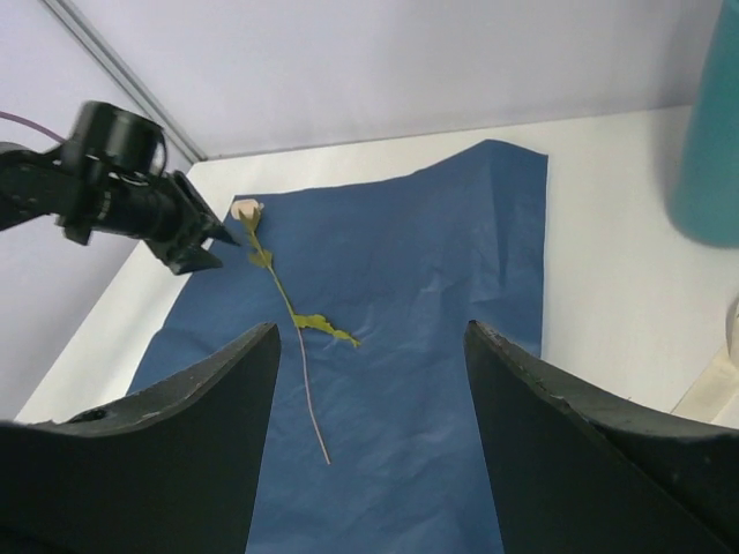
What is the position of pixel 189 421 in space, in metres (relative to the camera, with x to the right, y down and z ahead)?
(-0.032, 0.024, 0.078)

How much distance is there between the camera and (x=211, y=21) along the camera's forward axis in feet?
2.252

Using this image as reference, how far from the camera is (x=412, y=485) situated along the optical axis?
0.406 m

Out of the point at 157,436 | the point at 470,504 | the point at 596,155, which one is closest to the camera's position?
the point at 157,436

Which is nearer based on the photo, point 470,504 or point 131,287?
point 470,504

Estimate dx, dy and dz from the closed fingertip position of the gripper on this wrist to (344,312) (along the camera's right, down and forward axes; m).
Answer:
(-0.036, 0.022, 0.406)

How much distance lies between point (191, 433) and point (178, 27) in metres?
0.823

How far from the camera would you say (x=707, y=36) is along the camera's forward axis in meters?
0.484

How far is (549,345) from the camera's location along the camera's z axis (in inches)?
17.02

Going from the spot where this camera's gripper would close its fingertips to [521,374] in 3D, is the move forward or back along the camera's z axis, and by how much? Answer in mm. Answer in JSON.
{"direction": "back", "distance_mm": 55}

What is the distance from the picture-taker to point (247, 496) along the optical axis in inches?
4.40

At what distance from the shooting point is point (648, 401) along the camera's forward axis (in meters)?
0.371

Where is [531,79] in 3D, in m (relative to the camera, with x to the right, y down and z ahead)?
(0.207, -0.266, 0.591)

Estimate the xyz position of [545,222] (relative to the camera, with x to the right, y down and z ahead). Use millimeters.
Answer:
(194, -67, 512)

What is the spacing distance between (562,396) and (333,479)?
407 mm

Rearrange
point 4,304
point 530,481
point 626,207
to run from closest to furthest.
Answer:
point 530,481 → point 626,207 → point 4,304

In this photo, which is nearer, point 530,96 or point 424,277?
point 424,277

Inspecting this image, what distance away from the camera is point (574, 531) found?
73 mm

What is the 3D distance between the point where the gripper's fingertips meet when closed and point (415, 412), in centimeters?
32.1

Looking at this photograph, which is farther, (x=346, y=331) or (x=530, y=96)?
(x=530, y=96)

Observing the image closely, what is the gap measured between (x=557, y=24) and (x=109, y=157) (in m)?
0.507

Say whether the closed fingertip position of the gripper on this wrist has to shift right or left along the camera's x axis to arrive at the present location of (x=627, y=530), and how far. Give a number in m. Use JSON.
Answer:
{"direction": "right", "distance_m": 0.035}

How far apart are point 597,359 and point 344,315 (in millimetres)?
281

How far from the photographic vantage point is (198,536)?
0.271ft

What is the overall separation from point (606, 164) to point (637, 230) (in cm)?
10.8

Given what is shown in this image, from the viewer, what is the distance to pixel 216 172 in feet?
3.031

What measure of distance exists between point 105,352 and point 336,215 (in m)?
0.433
